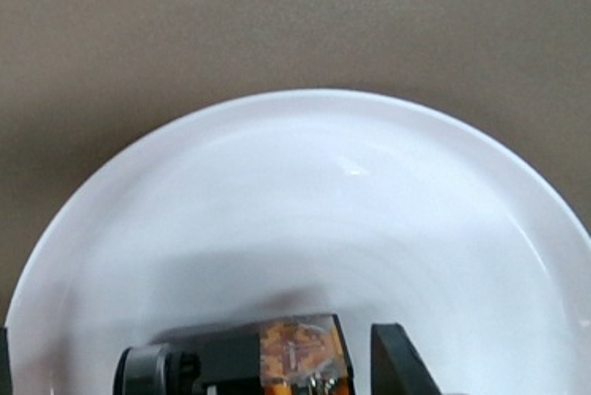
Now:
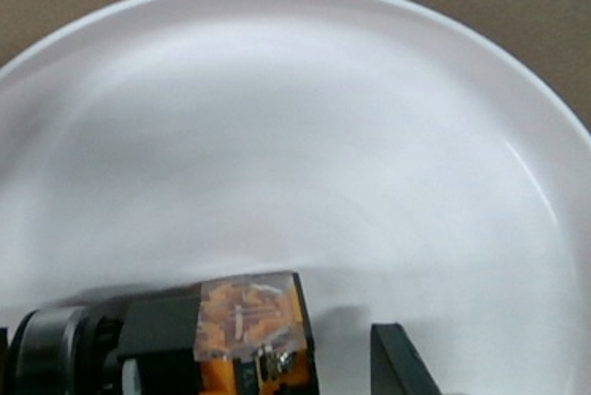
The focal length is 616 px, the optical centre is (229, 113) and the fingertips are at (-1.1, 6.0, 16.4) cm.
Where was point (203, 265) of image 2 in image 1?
[260, 308]
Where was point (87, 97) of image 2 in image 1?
[167, 177]
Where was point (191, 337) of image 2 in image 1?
[256, 367]
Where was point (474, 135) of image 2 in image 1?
[472, 197]
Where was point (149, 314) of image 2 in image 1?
[221, 350]
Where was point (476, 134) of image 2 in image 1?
[473, 196]
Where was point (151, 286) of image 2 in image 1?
[220, 325]
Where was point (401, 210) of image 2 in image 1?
[416, 258]
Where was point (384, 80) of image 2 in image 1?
[399, 157]
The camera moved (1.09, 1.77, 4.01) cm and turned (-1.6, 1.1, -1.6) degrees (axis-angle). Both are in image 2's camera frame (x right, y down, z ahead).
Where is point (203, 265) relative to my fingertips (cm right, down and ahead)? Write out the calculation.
In image 1: (260, 308)
Lens distortion: small
With the camera's turn undone = (260, 308) rotated by (1.6, -1.1, 1.6) degrees = (243, 290)
Disparity in x = 243 - 203 = 40 px
Pixels from centre = 243 - 229 = 14 px
Depth = (focal length × move right - pixels from centre × move ahead) / disparity = (616 × 1.09 - 14 × 4.01) / 40 = (671.44 - 56.14) / 40 = 615.3 / 40 = 15.4 cm
Right of the camera = (x - centre x) × depth / focal length = (203 - 229) × 15.4 / 616 = -0.7 cm
Down from the camera = (y - centre y) × depth / focal length = (265 - 113) × 15.4 / 616 = 3.8 cm
From the fingertips = (right, down, depth) - fingertips = (-0.7, 3.8, 15.4) - (-1.1, 6.0, 16.4) = (0.4, -2.2, -1.0) cm
If I closed now, would that point be between the fingertips? no
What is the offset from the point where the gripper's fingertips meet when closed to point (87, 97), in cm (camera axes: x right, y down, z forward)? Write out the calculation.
In image 1: (167, 177)
Lens distortion: small
With the camera's turn undone = (167, 177) rotated by (1.6, -1.1, 1.6) degrees = (154, 158)
Disparity in x = 154 - 87 = 67 px
Pixels from centre = 154 - 229 = -75 px
Depth = (focal length × move right - pixels from centre × move ahead) / disparity = (616 × 1.09 - (-75) × 4.01) / 67 = (671.44 - (-300.75)) / 67 = 972.19 / 67 = 14.5 cm
Right of the camera = (x - centre x) × depth / focal length = (87 - 229) × 14.5 / 616 = -3.3 cm
Down from the camera = (y - centre y) × depth / focal length = (97 - 113) × 14.5 / 616 = -0.4 cm
From the fingertips = (right, down, depth) - fingertips = (-3.3, -0.4, 14.5) - (-1.1, 6.0, 16.4) = (-2.2, -6.4, -1.9) cm
If I closed now, would that point be between the fingertips? no
